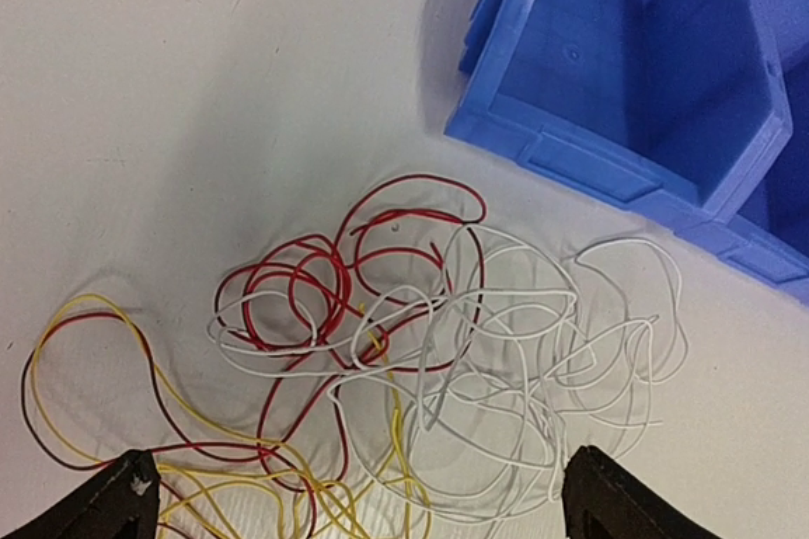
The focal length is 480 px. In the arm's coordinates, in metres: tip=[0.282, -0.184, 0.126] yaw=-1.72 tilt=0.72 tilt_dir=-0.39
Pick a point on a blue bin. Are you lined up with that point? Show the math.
Blue bin: at (623, 61)
Where the gripper would land if lowered vertically: (308, 419)
Gap right in the picture ≈ 0.215 m
Gap up in the picture ≈ 0.226 m
Picture right, in the arm's axes = (cos(yaw), sin(yaw)) = (cos(-1.72), sin(-1.72)) = (-0.149, -0.989)
Picture up, in the arm's axes = (-sin(yaw), cos(yaw)) = (0.989, -0.149)
Move = gap right × picture right + gap up × picture up = 0.215 × (-0.149, -0.989) + 0.226 × (0.989, -0.149) = (0.191, -0.246) m
New position = tip + move = (0.282, -0.184) + (0.191, -0.246) = (0.473, -0.430) m
Length of the move = √(0.191² + (-0.246)²) = 0.311 m
Lined up (within 0.02 m)? 0.311 ≥ 0.02, so no
